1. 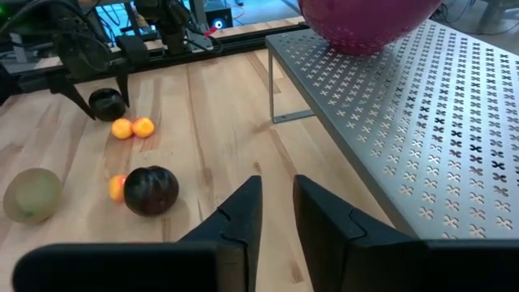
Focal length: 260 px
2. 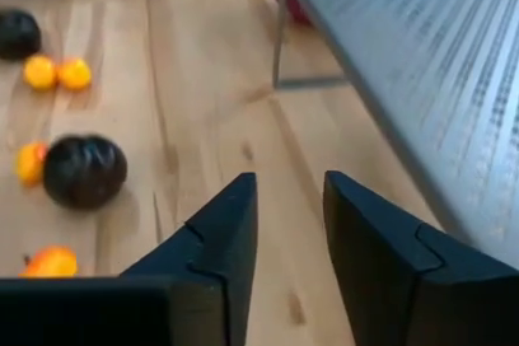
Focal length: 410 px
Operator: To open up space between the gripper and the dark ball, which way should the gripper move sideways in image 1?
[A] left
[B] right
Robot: [B]
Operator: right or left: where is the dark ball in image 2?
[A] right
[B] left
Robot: [B]
